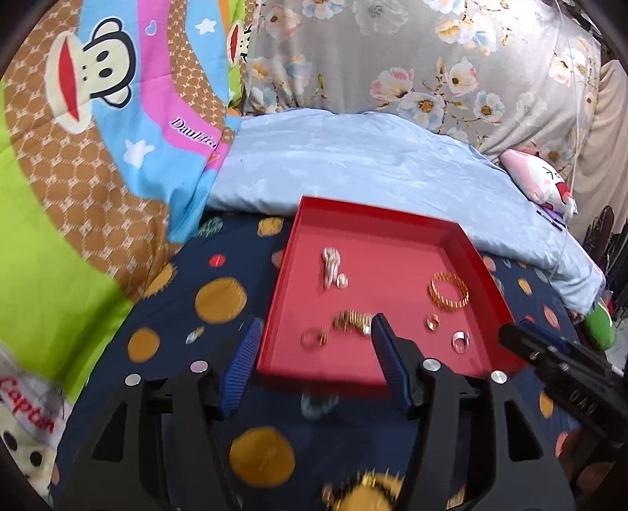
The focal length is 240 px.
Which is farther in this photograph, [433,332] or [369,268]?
[369,268]

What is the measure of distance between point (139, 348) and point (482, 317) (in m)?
0.373

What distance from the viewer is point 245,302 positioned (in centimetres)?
23.6

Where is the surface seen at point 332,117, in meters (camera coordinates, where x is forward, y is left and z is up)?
(0.875, -0.076, 0.564)

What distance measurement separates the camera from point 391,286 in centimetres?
27.5

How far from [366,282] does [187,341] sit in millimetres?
203

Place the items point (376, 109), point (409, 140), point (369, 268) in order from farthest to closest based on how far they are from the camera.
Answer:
1. point (376, 109)
2. point (409, 140)
3. point (369, 268)

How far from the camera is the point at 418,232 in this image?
340mm

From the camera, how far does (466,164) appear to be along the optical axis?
0.773 m

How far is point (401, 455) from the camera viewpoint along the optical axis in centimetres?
13.1

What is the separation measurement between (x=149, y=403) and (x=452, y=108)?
4.078ft

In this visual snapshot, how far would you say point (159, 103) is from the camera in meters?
0.328

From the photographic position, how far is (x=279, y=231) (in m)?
0.337

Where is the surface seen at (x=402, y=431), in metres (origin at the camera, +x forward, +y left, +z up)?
(0.146, -0.071, -0.141)

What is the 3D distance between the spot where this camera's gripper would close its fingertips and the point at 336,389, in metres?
0.066

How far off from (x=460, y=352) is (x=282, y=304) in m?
0.197

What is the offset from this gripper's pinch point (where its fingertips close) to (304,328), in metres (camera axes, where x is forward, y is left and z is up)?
(0.090, 0.009, -0.033)

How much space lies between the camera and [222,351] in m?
0.084

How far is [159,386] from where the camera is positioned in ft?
0.213

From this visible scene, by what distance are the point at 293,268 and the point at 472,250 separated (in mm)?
241

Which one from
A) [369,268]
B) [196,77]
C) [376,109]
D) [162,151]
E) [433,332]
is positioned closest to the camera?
[433,332]

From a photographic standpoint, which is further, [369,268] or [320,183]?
[320,183]

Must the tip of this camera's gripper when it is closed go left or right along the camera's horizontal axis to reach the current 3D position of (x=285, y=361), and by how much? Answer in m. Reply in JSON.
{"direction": "left", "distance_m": 0.025}

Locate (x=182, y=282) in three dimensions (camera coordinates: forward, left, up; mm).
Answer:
(246, 151, -31)

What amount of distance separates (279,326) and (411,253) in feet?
0.710

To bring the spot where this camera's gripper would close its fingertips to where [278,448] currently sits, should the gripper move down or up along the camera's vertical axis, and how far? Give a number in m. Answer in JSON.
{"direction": "down", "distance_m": 0.104}

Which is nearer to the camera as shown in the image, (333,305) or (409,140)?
(333,305)
